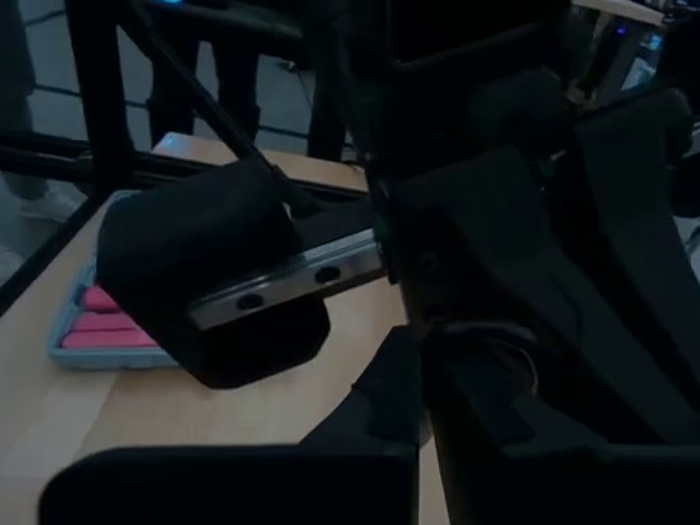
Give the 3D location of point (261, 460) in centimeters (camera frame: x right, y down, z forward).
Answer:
(-0.6, 1.5, 3.5)

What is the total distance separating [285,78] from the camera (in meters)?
3.68

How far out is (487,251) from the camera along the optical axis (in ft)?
0.31

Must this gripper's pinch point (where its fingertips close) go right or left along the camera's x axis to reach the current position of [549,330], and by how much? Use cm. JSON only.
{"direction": "right", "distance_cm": 2.2}

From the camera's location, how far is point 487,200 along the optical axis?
0.10m

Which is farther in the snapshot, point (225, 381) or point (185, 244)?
point (225, 381)

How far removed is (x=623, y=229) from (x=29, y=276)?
53.9cm

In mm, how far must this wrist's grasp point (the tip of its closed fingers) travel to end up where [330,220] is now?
41

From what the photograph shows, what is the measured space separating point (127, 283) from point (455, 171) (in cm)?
7.4

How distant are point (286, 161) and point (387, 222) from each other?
67.9 cm

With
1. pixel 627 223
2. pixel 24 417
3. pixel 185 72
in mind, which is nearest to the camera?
pixel 627 223

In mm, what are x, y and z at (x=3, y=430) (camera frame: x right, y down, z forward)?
(-253, 123, 359)

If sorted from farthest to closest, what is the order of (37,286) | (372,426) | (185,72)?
(185,72) > (37,286) > (372,426)

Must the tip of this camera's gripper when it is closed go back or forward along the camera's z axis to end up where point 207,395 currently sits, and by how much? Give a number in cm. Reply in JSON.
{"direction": "forward", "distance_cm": 30.1}

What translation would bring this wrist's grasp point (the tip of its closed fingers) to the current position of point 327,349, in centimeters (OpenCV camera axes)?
(-3.9, 6.7, 36.5)

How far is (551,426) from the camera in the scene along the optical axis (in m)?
0.06

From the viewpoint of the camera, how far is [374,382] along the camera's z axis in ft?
0.25

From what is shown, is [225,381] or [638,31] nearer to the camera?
[225,381]

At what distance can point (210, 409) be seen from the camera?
1.311 ft

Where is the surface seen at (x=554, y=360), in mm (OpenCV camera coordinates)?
(41, 20, 91)

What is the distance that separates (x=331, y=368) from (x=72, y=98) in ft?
9.64

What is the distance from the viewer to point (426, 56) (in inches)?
4.43

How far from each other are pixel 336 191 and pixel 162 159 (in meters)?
0.24

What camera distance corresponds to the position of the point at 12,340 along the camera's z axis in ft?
1.39

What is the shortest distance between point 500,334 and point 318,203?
0.56 meters

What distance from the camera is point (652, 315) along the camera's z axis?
8.9 centimetres

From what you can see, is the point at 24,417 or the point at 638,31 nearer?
the point at 24,417
